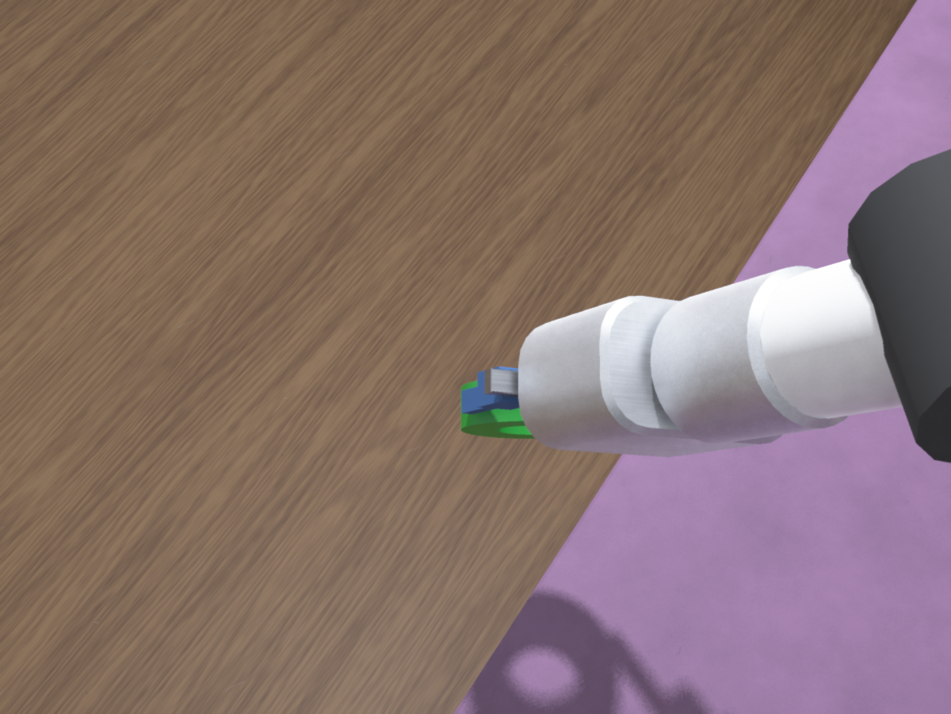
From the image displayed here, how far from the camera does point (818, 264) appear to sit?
79.3 centimetres

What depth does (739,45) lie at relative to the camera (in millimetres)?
2107

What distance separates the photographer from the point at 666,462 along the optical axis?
0.71 meters

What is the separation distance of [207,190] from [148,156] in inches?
4.49

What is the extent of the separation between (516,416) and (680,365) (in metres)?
0.12

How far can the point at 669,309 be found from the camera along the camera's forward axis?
1.611 feet

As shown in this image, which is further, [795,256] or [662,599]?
[795,256]

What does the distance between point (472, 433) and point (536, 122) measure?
1453 millimetres

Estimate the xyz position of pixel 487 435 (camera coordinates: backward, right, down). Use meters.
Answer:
(-0.618, 0.006, 0.036)

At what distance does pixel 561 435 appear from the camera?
509mm

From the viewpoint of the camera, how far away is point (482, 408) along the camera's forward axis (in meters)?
0.56

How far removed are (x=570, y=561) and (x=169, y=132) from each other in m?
1.47

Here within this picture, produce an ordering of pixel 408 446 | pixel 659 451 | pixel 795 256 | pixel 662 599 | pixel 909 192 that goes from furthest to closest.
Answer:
pixel 408 446 > pixel 795 256 > pixel 662 599 > pixel 659 451 > pixel 909 192

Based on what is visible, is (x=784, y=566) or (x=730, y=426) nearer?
(x=730, y=426)

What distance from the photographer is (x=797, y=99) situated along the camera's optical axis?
6.694 ft

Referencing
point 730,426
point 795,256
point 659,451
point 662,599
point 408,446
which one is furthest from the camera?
point 408,446

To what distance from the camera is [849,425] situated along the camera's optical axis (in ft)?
2.39

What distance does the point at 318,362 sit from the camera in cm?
175.6

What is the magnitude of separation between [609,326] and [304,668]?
1129 millimetres

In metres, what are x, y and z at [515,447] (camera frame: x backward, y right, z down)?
(-1.685, 0.050, 0.114)

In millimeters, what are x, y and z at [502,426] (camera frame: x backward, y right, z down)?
(-584, 12, 30)

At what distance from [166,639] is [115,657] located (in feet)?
0.19
